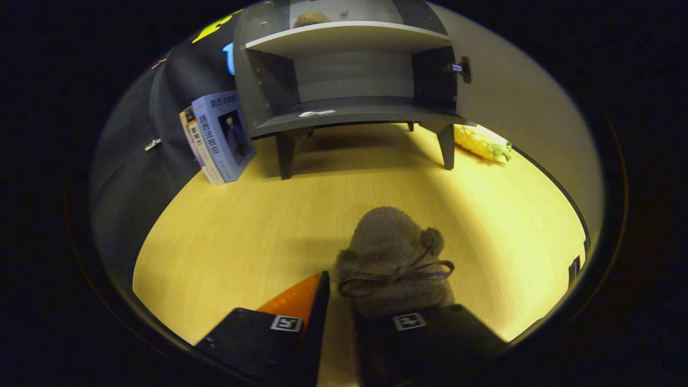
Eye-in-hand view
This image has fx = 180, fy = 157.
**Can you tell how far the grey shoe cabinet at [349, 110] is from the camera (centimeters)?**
Approx. 22.7 centimeters

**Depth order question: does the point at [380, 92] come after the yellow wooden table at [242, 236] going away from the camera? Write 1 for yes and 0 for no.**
1

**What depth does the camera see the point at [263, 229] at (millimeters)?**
Approx. 227 millimeters

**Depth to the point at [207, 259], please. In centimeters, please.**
Approx. 18.8 centimeters

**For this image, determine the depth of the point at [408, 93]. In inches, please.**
Approx. 16.3 inches

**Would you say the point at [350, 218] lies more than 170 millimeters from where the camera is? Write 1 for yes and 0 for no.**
1

